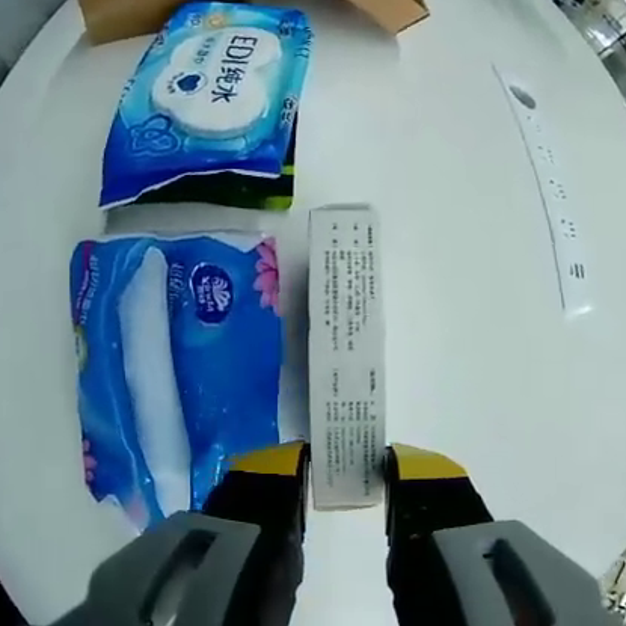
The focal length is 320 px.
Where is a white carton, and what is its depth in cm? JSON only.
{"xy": [346, 332], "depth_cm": 11.2}
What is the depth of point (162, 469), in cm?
8.7
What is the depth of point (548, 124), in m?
0.287
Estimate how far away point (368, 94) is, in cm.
21.4
